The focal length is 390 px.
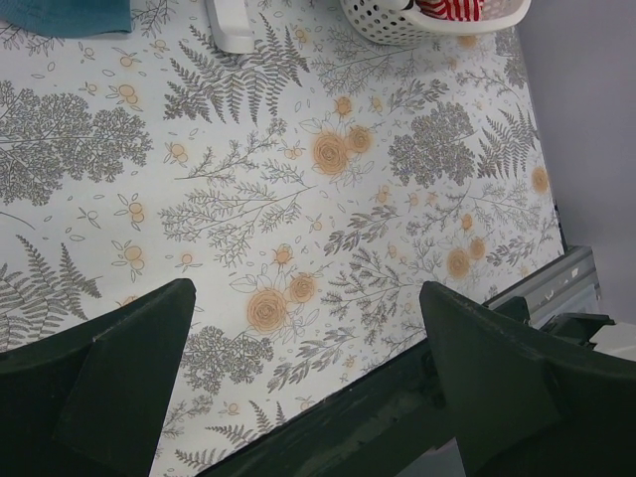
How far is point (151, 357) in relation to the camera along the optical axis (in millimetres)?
111

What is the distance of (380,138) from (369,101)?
42 millimetres

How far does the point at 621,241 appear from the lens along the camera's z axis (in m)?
0.586

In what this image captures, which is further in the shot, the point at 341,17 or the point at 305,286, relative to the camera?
the point at 341,17

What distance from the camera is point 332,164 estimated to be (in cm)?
40.5

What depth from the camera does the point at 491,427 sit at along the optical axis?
9.3cm

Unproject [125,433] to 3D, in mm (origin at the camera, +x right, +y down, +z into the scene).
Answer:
(-46, 48, 96)

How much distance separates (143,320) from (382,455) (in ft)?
1.317

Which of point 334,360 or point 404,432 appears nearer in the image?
point 334,360

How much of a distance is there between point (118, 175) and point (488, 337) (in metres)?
0.301

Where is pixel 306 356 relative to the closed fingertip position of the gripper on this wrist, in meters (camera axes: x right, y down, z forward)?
(-0.002, 0.094, 0.234)

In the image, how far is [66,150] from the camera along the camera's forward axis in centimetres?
29.3

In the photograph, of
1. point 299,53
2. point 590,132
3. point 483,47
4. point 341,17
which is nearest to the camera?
point 299,53

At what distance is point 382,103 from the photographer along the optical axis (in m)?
0.439

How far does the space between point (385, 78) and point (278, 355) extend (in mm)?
324

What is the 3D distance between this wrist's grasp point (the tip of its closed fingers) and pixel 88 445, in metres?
0.086

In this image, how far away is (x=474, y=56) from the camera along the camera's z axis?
51.6 centimetres

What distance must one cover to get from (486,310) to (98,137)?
1.009ft

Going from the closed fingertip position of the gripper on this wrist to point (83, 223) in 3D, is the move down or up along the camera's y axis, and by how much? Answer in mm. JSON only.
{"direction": "up", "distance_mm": 33}

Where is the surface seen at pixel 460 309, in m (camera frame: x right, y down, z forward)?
(0.044, 0.019, 0.112)

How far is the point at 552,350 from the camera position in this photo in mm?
81

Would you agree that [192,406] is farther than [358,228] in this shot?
No

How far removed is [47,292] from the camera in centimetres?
28.4

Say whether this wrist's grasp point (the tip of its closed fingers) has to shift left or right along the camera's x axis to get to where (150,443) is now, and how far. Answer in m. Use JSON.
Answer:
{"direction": "left", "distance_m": 0.045}

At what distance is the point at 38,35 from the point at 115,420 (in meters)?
0.319

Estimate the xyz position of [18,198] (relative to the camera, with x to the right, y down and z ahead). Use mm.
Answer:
(-211, -32, 278)

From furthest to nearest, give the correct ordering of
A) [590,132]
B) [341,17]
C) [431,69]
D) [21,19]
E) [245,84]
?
[590,132], [431,69], [341,17], [245,84], [21,19]
